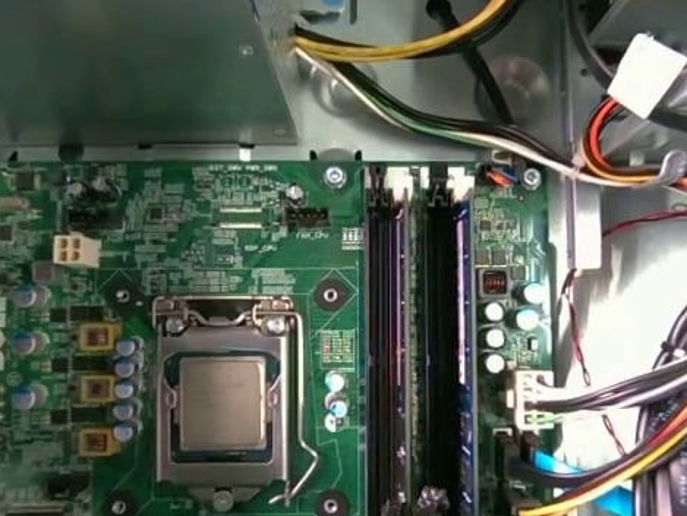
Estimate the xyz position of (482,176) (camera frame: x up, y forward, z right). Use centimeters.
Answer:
(2.9, 21.0, 5.0)

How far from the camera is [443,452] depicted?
19.6 centimetres

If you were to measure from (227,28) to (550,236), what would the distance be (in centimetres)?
13.9

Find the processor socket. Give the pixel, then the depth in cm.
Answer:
(226, 411), 20.1 cm

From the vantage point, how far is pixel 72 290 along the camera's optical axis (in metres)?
0.21

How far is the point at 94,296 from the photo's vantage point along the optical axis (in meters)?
0.21

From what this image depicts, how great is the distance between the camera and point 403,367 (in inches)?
8.00

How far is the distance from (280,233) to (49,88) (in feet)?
0.28

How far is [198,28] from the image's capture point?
5.62 inches

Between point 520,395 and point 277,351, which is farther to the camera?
point 277,351

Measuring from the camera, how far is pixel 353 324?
0.21 m

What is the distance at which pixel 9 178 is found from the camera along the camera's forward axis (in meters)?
0.22

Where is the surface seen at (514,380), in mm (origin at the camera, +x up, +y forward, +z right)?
(-40, 185, 56)

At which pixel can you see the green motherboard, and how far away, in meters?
[41, 279], 0.210 meters

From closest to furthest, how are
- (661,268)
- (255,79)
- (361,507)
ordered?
(255,79)
(361,507)
(661,268)

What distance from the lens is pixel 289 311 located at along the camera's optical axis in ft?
0.68

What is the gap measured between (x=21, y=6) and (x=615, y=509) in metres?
0.20

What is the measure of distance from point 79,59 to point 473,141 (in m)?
0.13

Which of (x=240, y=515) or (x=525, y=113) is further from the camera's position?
(x=525, y=113)
